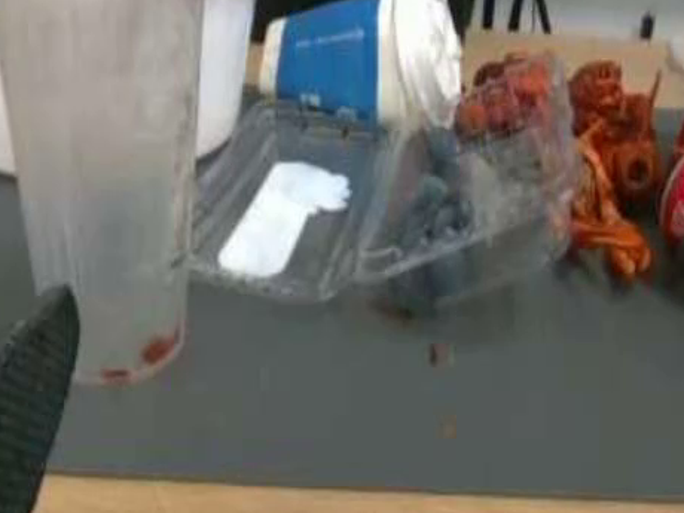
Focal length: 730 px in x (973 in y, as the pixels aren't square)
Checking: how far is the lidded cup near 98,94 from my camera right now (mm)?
Approximately 237 mm.
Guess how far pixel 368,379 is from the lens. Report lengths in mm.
Roughly 293 mm from the viewpoint.
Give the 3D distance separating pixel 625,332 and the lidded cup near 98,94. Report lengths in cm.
roughly 23.8 cm
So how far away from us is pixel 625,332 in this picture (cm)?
33.0 cm from the camera.
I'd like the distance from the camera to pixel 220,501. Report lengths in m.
I'd estimate 0.240 m.
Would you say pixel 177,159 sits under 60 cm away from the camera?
Yes.
